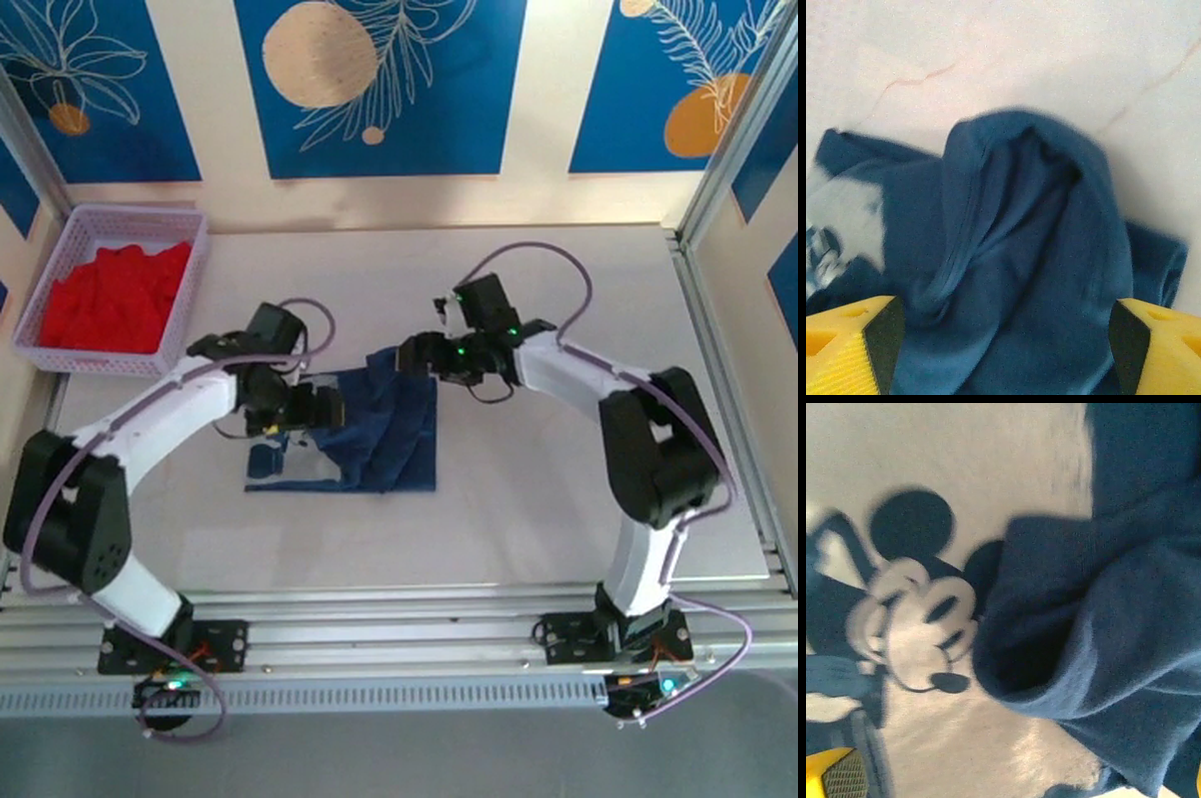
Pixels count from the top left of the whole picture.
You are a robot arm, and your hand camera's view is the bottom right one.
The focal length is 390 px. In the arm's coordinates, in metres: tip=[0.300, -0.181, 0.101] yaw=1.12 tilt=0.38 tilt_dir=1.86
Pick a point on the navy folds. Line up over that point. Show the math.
Navy folds: pixel (1183, 584)
Going straight down, the gripper lands at: (987, 687)
Gap right in the picture ≈ 0.071 m
Gap up in the picture ≈ 0.038 m
Picture right, in the arm's axes = (cos(yaw), sin(yaw)) = (cos(1.12), sin(1.12)) = (0.436, 0.900)
Picture up, in the arm's axes = (-sin(yaw), cos(yaw)) = (-0.900, 0.436)
Move = gap right × picture right + gap up × picture up = 0.071 × (0.436, 0.900) + 0.038 × (-0.900, 0.436) = (-0.003, 0.080) m
Target = tip + move = (0.300, -0.181) + (-0.003, 0.080) = (0.297, -0.101) m
Distance to move = √((-0.003)² + 0.080²) = 0.080 m
Lined up before moving (within 0.02 m)? 0.080 ≥ 0.02, so no
